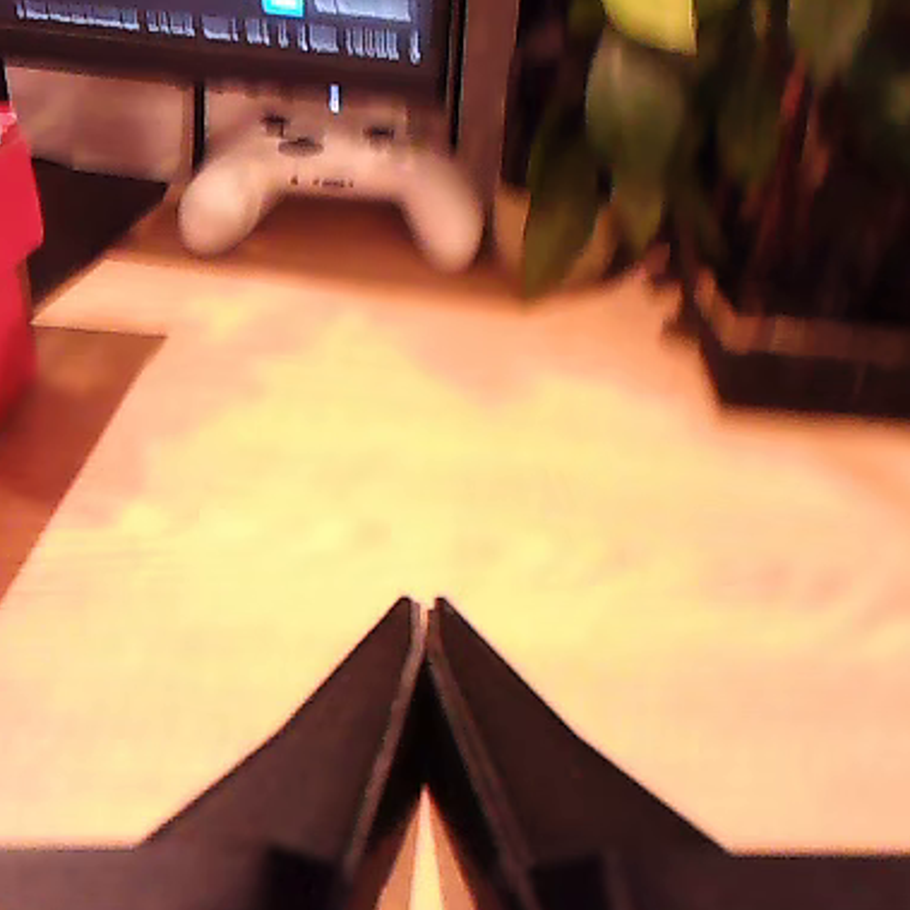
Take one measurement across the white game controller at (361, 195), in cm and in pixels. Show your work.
True size ≈ 15.2 cm
Edge pixels: (189, 184), (482, 204)
Apparent size = √((482 − 189)² + (204 − 184)²) = 294 px
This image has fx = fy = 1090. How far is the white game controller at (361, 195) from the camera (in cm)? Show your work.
Distance from the camera = focal length × true size / apparent size = 1090 × 15.2 / 294 = 56.4 cm
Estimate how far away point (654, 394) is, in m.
0.465
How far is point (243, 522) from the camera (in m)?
0.381
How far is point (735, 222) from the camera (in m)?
0.477
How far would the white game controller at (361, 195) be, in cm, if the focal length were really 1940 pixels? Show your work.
Distance from the camera = focal length × true size / apparent size = 1940 × 15.2 / 294 = 100.3 cm
